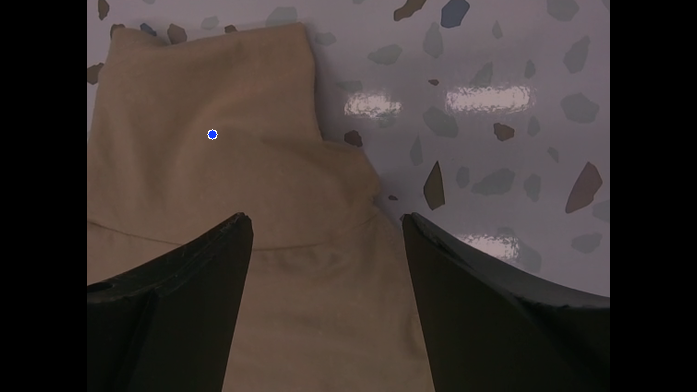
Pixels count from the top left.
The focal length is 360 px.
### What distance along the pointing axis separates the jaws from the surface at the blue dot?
0.081m

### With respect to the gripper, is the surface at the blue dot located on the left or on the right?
left

